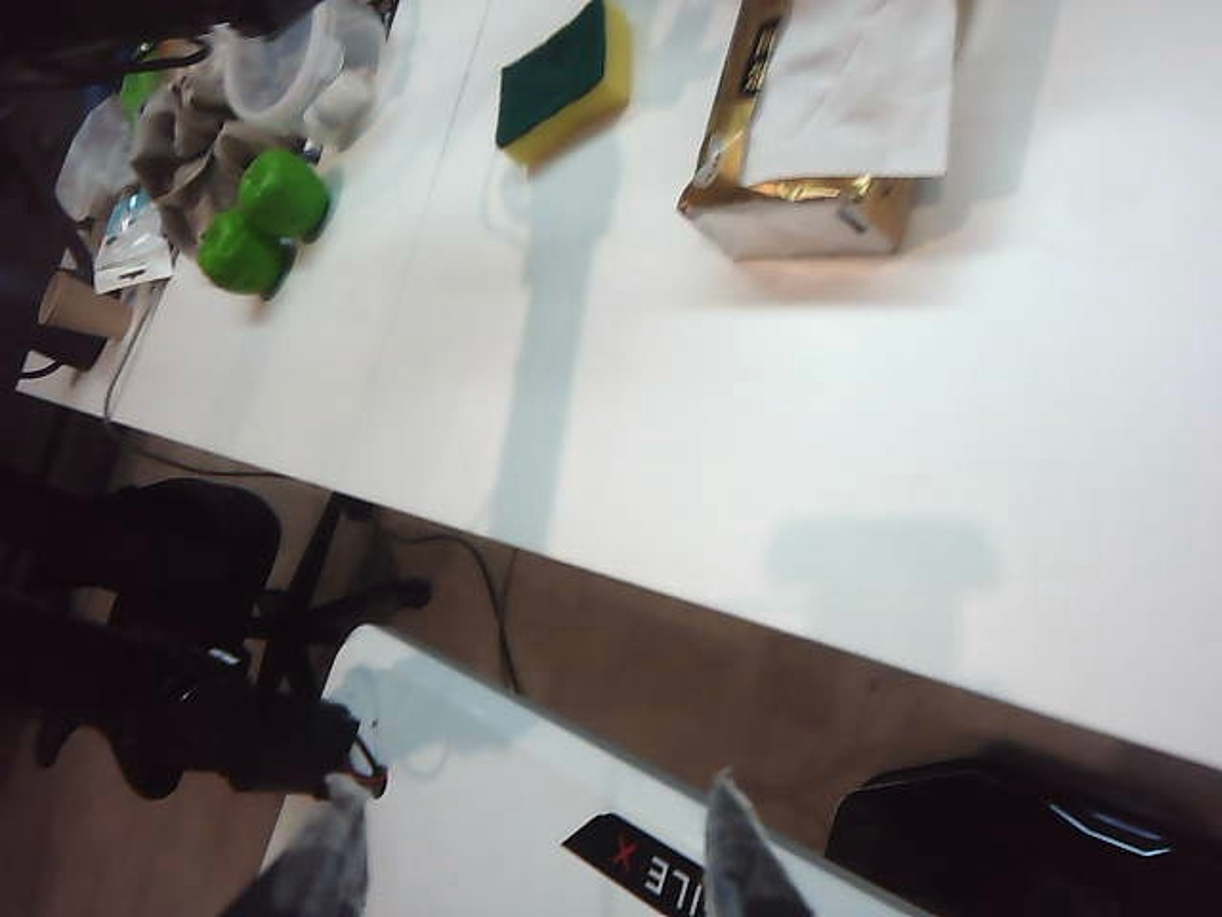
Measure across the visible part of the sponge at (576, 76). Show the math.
Real size: about 11.6 cm
Edge pixels: (497, 137), (631, 36)
Size in the image = sqrt((631 - 497)^2 + (137 - 36)^2) = 168 px
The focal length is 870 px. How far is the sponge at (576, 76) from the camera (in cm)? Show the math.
Distance from the camera = focal length * real size / size in the image = 870 * 11.6 / 168 = 60.1 cm
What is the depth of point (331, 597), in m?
2.286
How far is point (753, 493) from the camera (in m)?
0.418
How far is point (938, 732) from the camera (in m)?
1.125
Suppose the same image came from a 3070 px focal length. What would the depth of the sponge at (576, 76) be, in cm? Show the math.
Distance from the camera = focal length * real size / size in the image = 3070 * 11.6 / 168 = 212.0 cm
